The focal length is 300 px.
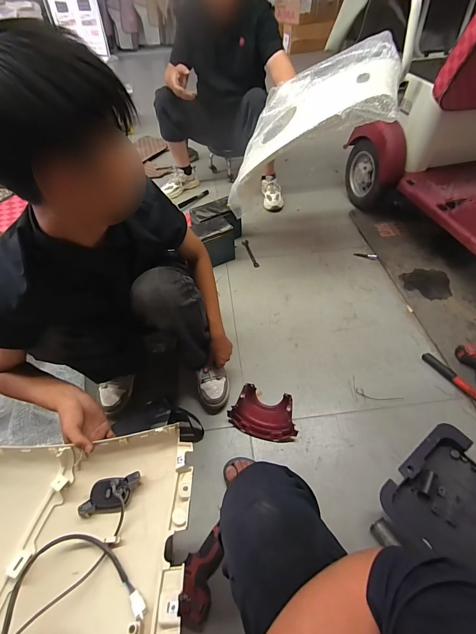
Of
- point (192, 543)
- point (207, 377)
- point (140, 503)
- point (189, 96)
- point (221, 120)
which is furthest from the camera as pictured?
point (221, 120)

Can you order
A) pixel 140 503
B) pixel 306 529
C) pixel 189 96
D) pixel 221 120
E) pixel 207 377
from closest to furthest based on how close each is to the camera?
pixel 306 529
pixel 140 503
pixel 207 377
pixel 189 96
pixel 221 120

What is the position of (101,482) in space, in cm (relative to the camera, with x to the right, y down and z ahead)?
(-25.3, 30.7, 55.6)

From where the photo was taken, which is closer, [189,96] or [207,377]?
[207,377]

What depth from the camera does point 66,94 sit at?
1.177 feet

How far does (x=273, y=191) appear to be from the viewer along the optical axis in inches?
71.17

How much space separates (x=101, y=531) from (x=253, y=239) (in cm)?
139.9

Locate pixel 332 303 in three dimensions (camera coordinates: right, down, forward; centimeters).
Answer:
(41.0, -6.0, 130.8)

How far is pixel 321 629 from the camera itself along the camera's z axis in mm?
296

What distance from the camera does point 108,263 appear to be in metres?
0.706

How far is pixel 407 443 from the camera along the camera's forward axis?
91.5 cm

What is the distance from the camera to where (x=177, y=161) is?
6.106ft

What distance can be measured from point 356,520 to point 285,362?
0.506 meters

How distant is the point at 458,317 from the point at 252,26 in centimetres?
162.6

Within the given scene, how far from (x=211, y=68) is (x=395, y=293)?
4.820ft

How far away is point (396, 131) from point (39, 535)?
191.6cm

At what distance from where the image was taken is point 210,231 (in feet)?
4.578

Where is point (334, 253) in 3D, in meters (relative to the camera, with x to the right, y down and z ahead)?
(0.486, -0.321, 1.518)

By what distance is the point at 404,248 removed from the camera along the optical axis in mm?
1544

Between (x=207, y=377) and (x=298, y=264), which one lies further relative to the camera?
(x=298, y=264)

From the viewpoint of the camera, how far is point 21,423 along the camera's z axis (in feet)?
3.047

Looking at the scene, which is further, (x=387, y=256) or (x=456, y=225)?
(x=387, y=256)

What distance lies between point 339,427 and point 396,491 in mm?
233
